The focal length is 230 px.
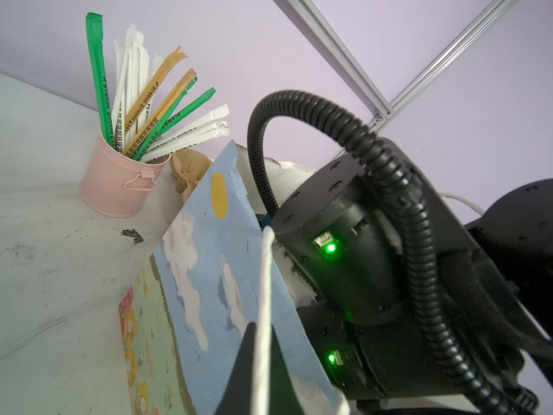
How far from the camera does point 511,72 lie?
603 mm

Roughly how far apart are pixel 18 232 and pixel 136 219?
0.14 meters

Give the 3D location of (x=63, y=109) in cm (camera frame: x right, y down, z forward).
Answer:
(-39.0, -16.9, 40.0)

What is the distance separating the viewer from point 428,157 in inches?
27.29

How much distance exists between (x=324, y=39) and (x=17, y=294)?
640mm

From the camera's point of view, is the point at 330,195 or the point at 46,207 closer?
the point at 330,195

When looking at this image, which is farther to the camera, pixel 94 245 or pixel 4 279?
pixel 94 245

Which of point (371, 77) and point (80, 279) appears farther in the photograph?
point (371, 77)

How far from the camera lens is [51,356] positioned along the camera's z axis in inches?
8.74

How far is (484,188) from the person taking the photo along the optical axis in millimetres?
599

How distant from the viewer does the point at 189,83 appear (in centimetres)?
33.3

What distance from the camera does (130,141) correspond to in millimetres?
325

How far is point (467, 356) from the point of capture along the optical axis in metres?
0.10

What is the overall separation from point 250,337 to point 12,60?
0.60 m

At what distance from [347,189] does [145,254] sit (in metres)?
0.35

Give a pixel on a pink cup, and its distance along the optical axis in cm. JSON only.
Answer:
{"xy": [116, 183], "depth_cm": 30.8}

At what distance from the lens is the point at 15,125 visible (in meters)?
0.33

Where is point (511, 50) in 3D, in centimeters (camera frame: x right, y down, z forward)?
(57.7, -36.1, 60.8)
